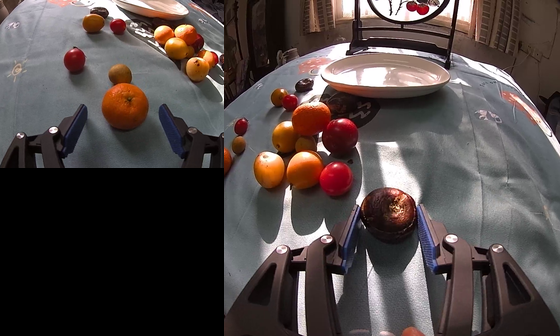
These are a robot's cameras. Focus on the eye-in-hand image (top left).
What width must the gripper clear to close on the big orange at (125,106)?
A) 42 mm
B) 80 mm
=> A
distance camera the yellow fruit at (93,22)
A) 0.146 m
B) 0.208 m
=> B
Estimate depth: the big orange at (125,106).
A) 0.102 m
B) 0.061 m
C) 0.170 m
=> A
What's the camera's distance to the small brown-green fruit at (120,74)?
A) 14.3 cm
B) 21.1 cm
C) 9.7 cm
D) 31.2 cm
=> A
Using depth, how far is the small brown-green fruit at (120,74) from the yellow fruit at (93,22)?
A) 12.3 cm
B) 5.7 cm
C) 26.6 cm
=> A
